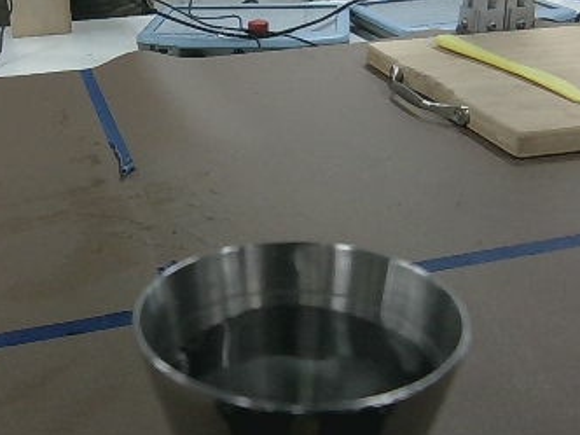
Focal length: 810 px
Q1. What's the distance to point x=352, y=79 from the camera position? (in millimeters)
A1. 662 mm

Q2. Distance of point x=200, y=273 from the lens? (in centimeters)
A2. 19.7 cm

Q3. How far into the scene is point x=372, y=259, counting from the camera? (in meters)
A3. 0.203 m

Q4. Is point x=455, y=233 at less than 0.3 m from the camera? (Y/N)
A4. N

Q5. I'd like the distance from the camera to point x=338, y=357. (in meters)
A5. 0.200 m

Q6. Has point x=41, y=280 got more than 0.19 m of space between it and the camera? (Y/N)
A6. Y

